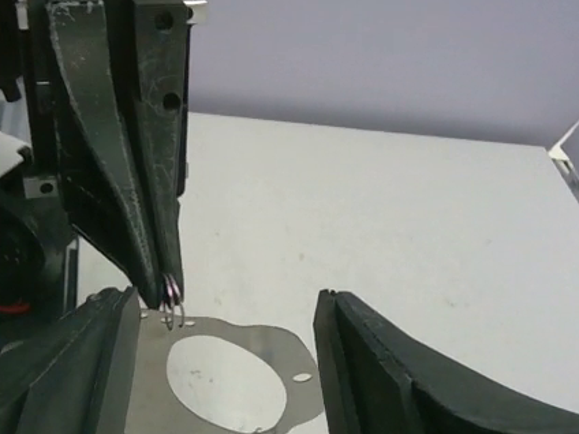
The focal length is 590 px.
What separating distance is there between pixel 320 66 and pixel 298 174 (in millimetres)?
145

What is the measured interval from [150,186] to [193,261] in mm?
399

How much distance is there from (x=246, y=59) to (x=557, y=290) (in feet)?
1.595

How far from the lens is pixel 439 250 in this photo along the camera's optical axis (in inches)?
29.48

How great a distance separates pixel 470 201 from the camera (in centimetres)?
83.0

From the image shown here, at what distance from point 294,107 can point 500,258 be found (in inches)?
13.20

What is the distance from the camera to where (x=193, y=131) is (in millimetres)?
750

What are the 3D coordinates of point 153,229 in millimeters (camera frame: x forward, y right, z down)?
(228, -53, 5)

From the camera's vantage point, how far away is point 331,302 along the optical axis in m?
0.139

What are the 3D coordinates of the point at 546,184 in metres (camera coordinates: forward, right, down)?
(0.912, 0.379, -0.047)

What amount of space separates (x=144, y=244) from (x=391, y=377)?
15.2 cm

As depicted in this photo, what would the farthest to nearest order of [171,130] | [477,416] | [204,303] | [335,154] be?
1. [335,154]
2. [204,303]
3. [171,130]
4. [477,416]

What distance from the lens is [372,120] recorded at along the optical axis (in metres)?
0.876

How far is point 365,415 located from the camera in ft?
0.330

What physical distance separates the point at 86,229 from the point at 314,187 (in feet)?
1.683

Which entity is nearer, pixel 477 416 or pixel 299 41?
pixel 477 416

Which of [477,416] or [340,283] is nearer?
[477,416]

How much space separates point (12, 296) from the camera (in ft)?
1.670

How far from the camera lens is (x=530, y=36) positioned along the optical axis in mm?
808

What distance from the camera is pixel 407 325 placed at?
0.656 meters

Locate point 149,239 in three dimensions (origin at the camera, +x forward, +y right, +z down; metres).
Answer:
(0.226, -0.054, 0.009)

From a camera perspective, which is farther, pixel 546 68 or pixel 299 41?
pixel 546 68

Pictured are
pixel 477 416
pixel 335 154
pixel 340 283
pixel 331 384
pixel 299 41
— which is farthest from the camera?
pixel 335 154
